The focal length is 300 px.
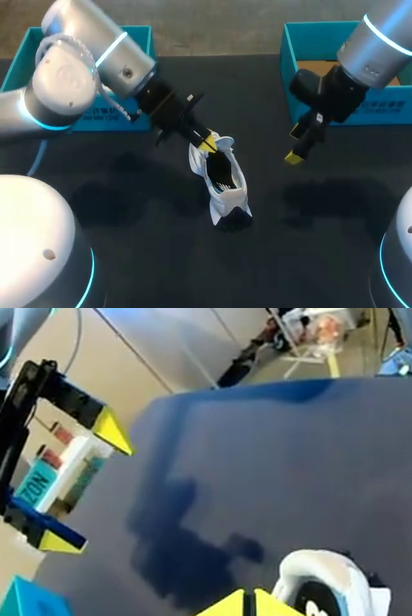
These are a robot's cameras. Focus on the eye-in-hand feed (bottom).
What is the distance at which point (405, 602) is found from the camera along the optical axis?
212 millimetres

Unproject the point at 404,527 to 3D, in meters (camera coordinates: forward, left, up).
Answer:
(0.260, -0.207, -0.069)

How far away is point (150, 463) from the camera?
720 millimetres

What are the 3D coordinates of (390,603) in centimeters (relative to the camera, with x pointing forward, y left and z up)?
(22.2, -17.1, -13.6)

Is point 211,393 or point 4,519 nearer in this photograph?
point 4,519

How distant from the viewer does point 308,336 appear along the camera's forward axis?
7.033 ft

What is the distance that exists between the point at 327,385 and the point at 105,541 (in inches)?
22.20

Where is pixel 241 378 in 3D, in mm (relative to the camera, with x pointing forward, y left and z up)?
(2521, -293, 733)

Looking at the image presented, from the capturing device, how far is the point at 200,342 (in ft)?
7.706

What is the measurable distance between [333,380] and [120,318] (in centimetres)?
188.4

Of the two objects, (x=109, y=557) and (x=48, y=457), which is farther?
(x=48, y=457)

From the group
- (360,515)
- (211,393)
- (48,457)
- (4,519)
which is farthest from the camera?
(48,457)

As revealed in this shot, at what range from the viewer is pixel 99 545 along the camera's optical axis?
2.113 feet

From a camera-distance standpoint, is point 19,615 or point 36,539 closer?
point 36,539

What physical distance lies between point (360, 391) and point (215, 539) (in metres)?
0.325

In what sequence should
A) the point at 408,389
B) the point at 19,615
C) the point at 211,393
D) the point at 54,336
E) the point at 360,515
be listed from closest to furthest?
the point at 360,515
the point at 408,389
the point at 19,615
the point at 211,393
the point at 54,336

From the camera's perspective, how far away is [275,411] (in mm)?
535

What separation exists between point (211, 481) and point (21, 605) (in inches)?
16.97

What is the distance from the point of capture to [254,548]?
0.374 meters

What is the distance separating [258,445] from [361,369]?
1.522 metres

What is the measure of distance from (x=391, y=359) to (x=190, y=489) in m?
0.993

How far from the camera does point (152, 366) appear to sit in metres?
2.145

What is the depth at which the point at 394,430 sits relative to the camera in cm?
34.1
